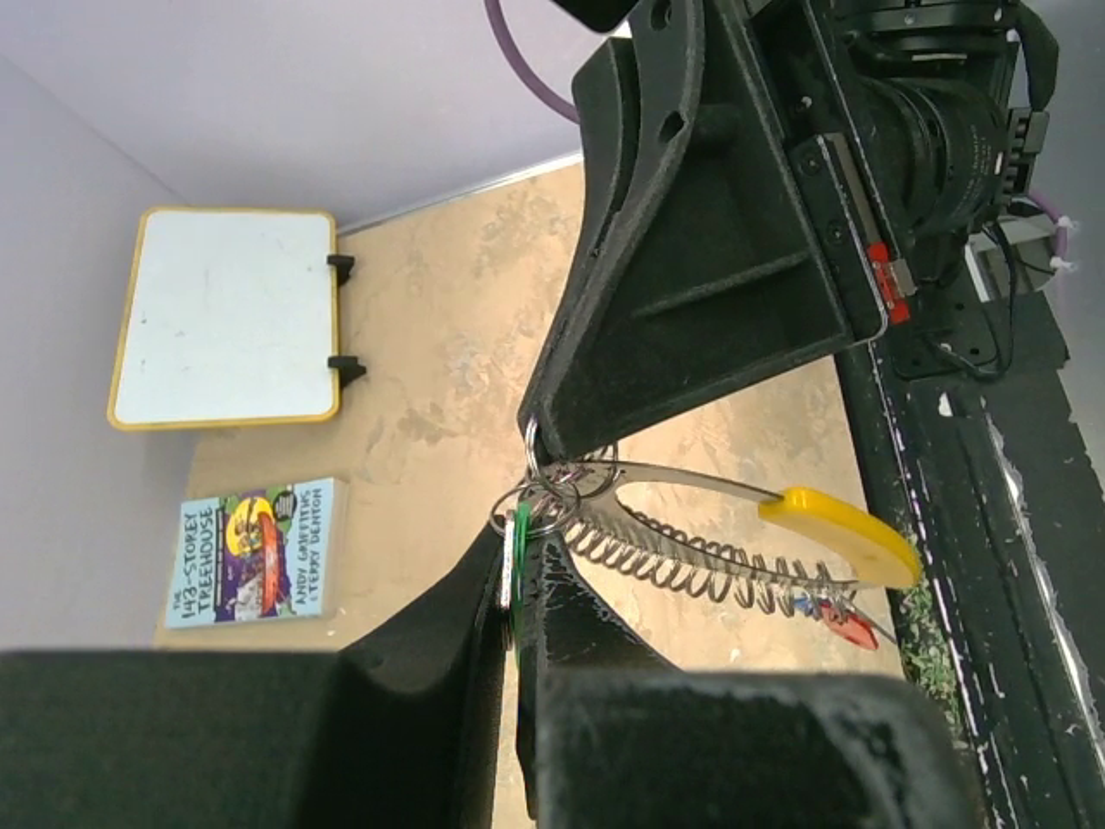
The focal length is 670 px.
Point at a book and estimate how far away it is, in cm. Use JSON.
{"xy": [254, 548], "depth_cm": 66.4}
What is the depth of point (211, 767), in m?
0.030
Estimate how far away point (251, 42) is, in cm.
66.6
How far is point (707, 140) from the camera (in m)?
0.159
